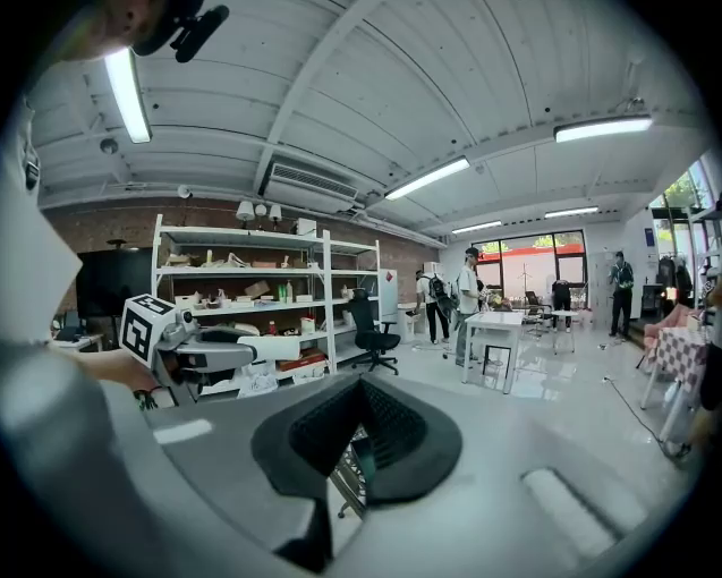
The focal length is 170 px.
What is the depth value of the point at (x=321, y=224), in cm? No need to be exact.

That's 289cm.

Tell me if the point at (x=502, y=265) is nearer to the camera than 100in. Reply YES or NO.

NO.

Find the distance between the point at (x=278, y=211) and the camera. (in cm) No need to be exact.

Estimated at 189cm.

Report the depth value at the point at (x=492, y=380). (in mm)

The depth is 1648mm.

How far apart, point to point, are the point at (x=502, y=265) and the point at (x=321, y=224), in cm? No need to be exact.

Best guess: 518cm.

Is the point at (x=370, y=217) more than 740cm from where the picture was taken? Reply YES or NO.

NO.

